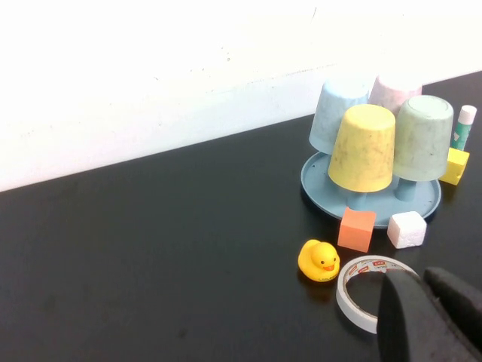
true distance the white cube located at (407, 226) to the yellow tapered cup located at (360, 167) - 9.1 cm.
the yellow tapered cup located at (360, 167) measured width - 7.1 cm.
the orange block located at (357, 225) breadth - 3.7 cm.
